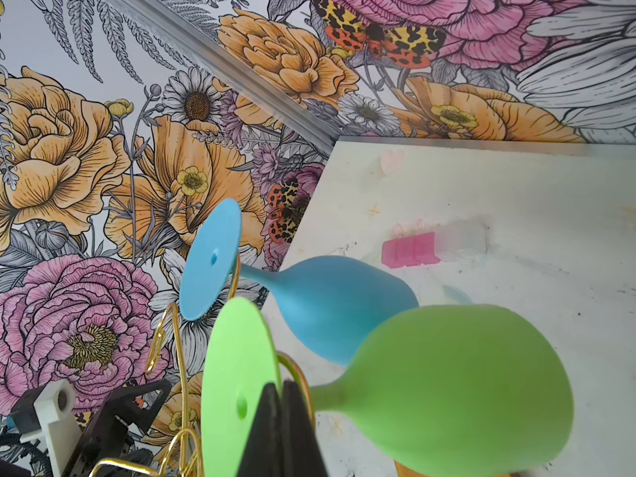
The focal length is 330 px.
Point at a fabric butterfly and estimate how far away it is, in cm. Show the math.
Pixel: (409, 43)
Endpoints: (325, 22), (436, 52)
Apparent size = √((436 - 325)² + (52 - 22)²) = 115 px
Real size ≈ 13.9 cm
Depth = focal length · real size / apparent size = 330 · 13.9 / 115 = 39.9 cm
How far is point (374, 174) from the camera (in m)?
0.609
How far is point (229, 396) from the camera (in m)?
0.132
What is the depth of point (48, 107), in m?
0.565
